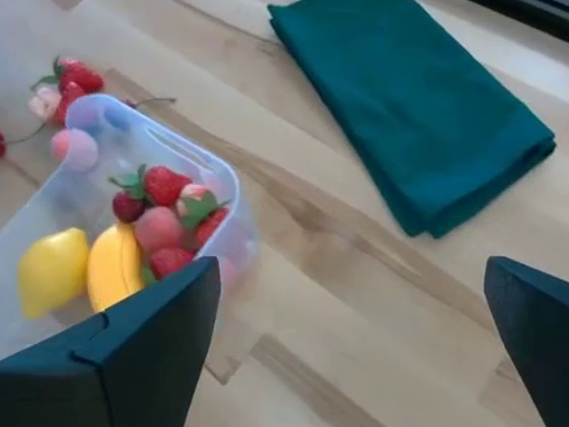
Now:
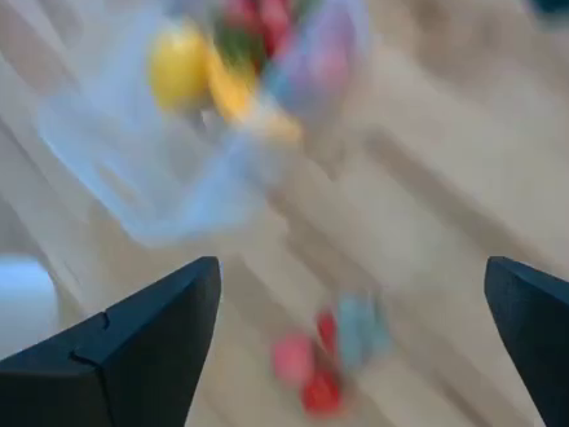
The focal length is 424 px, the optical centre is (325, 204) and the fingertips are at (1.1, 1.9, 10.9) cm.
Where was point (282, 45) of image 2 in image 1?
[173, 258]
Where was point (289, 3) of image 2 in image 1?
[182, 219]
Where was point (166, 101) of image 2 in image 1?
[36, 309]
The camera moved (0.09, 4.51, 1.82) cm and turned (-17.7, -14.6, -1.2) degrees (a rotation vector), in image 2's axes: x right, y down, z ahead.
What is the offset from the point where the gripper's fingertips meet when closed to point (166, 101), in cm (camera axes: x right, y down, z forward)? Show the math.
In image 1: (36, 309)
Lens distortion: small
Corrected for the turn = (36, 309) rotated by (17.7, 14.6, 1.2) degrees = (178, 167)
Shift in y = 167 - 101 = 66 px
Pixels from centre = 167 - 204 = -37 px
Depth = (focal length * move down - pixels from centre * move ahead) / shift = (424 * 4.51 - (-37) * 1.82) / 66 = (1912.24 - (-67.34)) / 66 = 1979.58 / 66 = 30.0 cm
Right of the camera: about -11.4 cm
Down from the camera: about -7.3 cm
From the fingertips = (right, down, depth) - fingertips = (-11.4, -7.3, 30.0) - (1.1, 1.9, 10.9) = (-12.5, -9.2, 19.1) cm
If I closed now, would that point be between the fingertips? no
